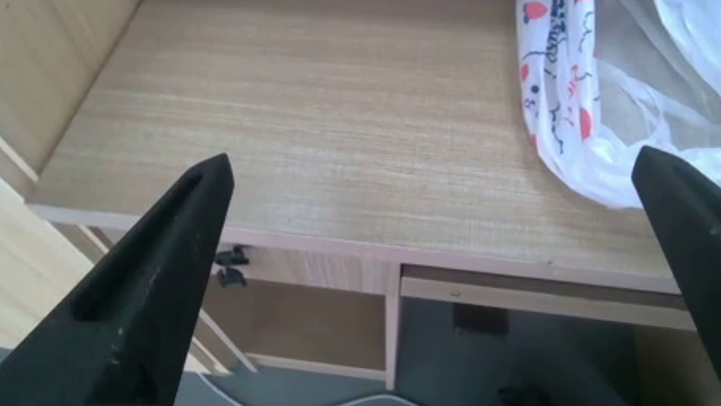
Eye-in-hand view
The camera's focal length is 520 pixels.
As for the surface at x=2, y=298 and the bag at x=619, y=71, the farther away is the surface at x=2, y=298.
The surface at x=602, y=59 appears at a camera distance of 0.494 m.
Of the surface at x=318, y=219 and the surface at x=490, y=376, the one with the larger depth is the surface at x=490, y=376.
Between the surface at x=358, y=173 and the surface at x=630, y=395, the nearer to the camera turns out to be the surface at x=358, y=173.
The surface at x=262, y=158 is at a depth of 0.450 m.
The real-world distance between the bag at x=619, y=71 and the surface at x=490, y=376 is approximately 0.713 m.
